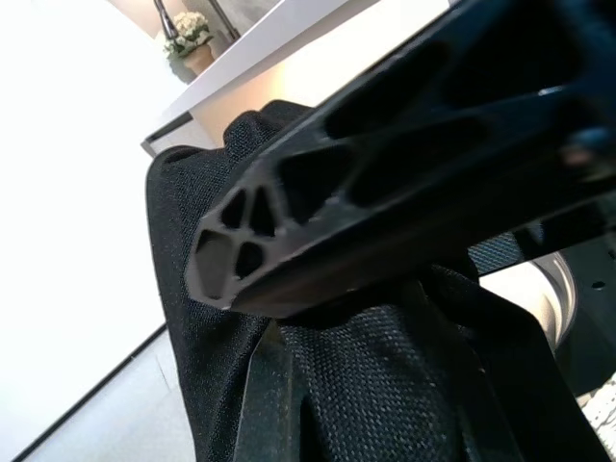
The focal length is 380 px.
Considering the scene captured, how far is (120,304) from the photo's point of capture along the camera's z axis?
1.592 metres

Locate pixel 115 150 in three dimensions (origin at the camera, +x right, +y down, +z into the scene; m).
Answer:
(-0.757, -0.345, 1.497)

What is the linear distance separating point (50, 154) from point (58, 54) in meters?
0.362

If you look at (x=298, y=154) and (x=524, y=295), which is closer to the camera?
(x=298, y=154)

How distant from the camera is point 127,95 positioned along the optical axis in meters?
1.487

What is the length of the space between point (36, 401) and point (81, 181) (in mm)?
877

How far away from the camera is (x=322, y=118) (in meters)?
0.062

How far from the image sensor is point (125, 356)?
1622 millimetres

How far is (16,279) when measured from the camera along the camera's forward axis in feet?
4.515

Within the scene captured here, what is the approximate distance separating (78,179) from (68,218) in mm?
153

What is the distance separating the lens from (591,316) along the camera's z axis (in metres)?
0.359

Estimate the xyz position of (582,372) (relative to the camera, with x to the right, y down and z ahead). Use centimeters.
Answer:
(28.8, 14.1, 38.6)

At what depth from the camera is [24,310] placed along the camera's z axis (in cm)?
140.1

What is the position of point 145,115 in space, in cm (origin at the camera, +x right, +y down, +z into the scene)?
(-65.0, -50.0, 153.6)

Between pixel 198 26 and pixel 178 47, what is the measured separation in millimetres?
106

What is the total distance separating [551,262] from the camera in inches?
13.37

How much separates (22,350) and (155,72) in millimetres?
1198

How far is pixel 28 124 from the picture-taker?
1337 millimetres

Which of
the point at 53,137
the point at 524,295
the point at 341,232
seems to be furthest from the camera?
the point at 53,137

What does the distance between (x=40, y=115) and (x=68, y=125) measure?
8.9 cm

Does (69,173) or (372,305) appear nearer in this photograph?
(372,305)

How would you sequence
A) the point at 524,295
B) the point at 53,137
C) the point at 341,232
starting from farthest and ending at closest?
the point at 53,137
the point at 524,295
the point at 341,232
